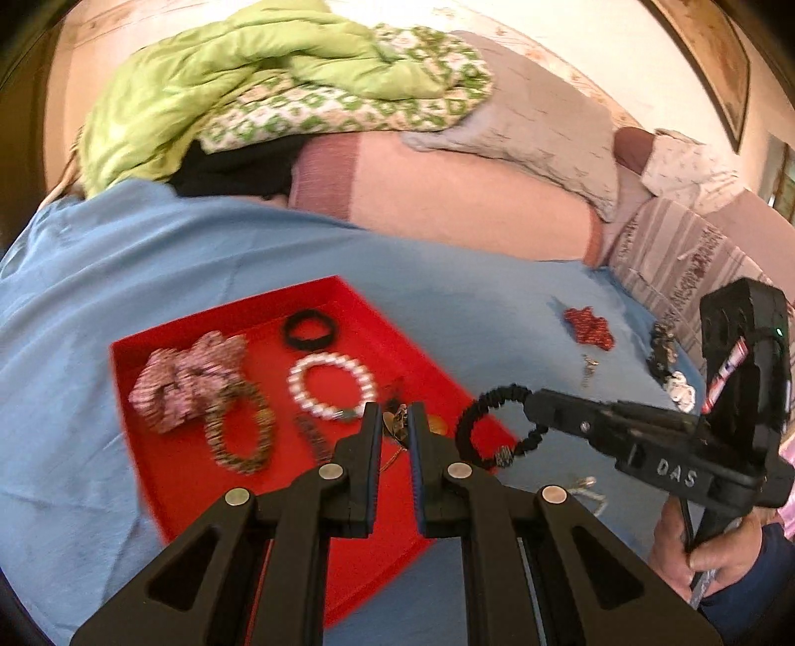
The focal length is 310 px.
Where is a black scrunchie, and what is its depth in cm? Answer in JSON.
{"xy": [302, 344], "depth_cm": 26.2}
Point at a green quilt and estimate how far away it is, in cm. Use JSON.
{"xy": [279, 106], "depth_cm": 38.9}
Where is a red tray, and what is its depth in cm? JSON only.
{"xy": [180, 481], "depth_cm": 14.6}
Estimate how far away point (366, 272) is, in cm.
40.4
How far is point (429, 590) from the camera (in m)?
0.144
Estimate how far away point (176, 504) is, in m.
0.133
